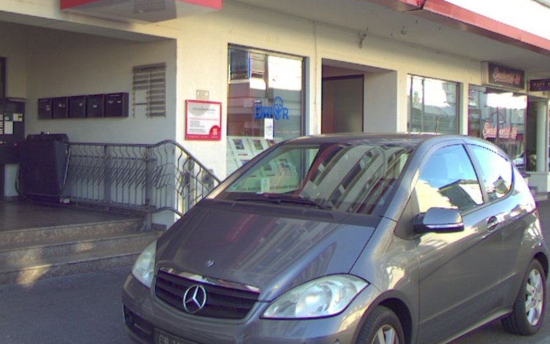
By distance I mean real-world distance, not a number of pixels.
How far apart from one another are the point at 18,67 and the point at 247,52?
3.91m

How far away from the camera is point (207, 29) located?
852cm

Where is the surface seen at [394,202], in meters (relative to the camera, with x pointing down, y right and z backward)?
(0.17, 0.68, -4.12)

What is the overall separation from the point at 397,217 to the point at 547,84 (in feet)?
52.0

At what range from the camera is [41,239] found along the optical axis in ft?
23.0

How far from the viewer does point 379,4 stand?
9864 mm

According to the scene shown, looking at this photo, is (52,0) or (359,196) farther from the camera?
(52,0)

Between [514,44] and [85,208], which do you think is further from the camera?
[514,44]

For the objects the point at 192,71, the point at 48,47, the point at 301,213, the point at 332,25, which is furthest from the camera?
the point at 332,25

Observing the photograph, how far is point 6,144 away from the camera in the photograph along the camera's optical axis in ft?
32.2

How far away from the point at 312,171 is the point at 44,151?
479 centimetres

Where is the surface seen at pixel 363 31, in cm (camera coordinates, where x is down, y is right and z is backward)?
(-236, 147, -1176)

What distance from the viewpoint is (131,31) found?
7.75 m

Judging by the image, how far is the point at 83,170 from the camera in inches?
368

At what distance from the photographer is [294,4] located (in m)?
9.60

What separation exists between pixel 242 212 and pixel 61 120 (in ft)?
20.6

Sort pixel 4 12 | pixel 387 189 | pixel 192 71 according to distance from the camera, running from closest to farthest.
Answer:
pixel 387 189, pixel 4 12, pixel 192 71

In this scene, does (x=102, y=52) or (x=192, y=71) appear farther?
(x=102, y=52)

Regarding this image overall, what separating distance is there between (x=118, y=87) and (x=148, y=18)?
1.51m

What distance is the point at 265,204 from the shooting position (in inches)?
169

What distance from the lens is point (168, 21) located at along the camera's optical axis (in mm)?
7947

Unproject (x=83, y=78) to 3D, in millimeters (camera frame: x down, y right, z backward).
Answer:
(-1347, -2843, -9345)

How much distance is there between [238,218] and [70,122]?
6151 millimetres
